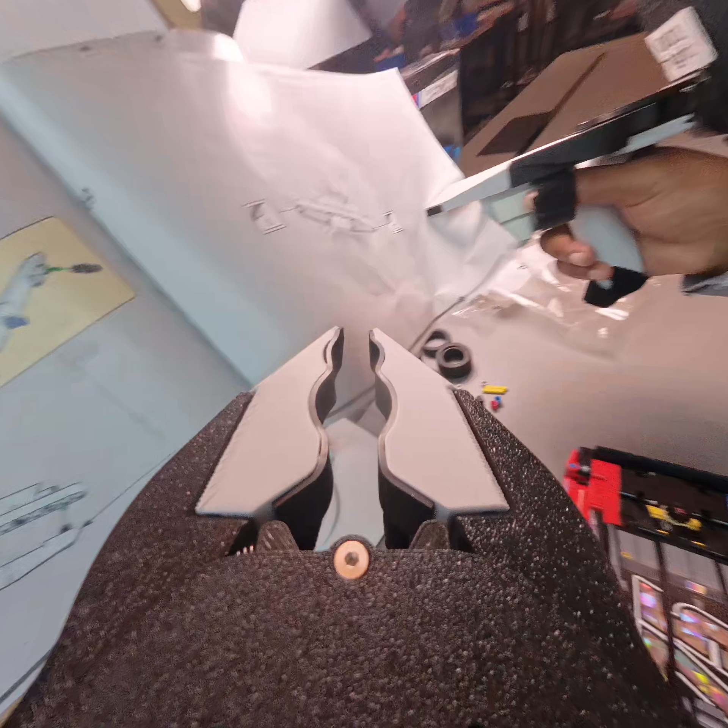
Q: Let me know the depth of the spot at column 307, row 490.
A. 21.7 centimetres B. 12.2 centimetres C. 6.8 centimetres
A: C
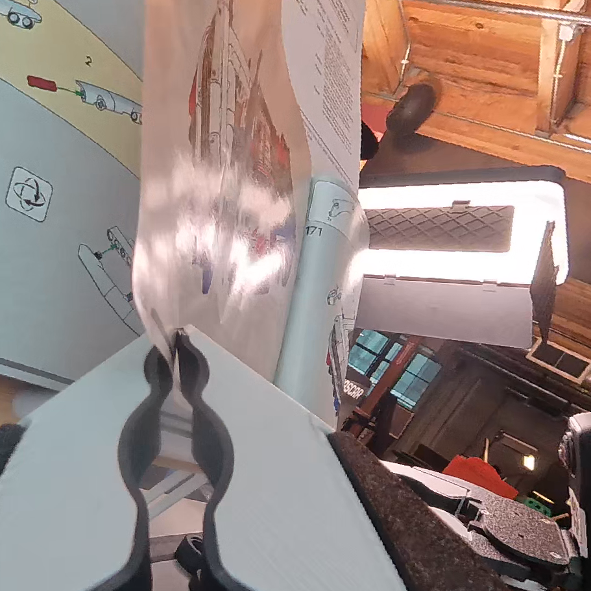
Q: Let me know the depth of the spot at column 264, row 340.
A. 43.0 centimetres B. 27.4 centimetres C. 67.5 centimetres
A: B
